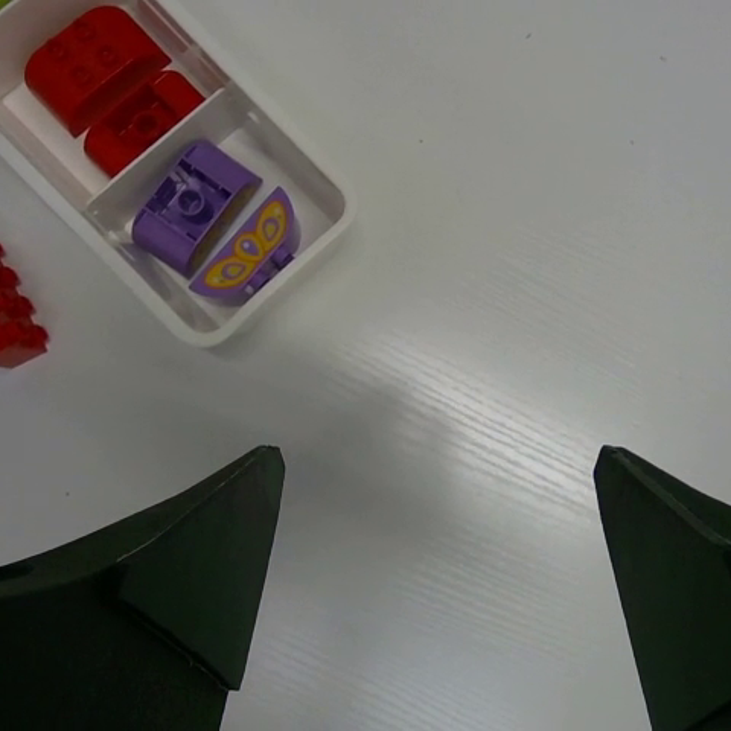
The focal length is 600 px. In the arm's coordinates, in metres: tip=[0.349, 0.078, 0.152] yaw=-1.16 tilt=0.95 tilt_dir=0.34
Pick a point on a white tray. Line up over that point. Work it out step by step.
White tray: pixel (236, 118)
Going straight down, the gripper lands at: (410, 445)
Offset right in the image: about -0.087 m
Offset up in the image: about 0.163 m
Image right, in the arm's axes = (cos(yaw), sin(yaw)) = (cos(-1.16), sin(-1.16)) = (0.399, -0.917)
Image up, in the arm's axes = (-sin(yaw), cos(yaw)) = (0.917, 0.399)
Move = offset right * image right + offset up * image up = -0.087 * (0.399, -0.917) + 0.163 * (0.917, 0.399) = (0.115, 0.145) m
Target = tip + move = (0.349, 0.078) + (0.115, 0.145) = (0.464, 0.223) m
Length of the move = sqrt(0.115^2 + 0.145^2) = 0.185 m
Lined up before the move (within 0.02 m)? 0.185 >= 0.02, so no
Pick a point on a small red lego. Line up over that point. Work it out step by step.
Small red lego: pixel (89, 67)
Going straight down, the gripper lands at: (410, 445)
Offset right in the image: about -0.154 m
Offset up in the image: about 0.179 m
Image right, in the arm's axes = (cos(yaw), sin(yaw)) = (cos(-1.16), sin(-1.16)) = (0.399, -0.917)
Image up, in the arm's axes = (-sin(yaw), cos(yaw)) = (0.917, 0.399)
Move = offset right * image right + offset up * image up = -0.154 * (0.399, -0.917) + 0.179 * (0.917, 0.399) = (0.103, 0.213) m
Target = tip + move = (0.349, 0.078) + (0.103, 0.213) = (0.452, 0.291) m
Length of the move = sqrt(0.103^2 + 0.213^2) = 0.237 m
Lined up before the move (within 0.02 m)? 0.237 >= 0.02, so no
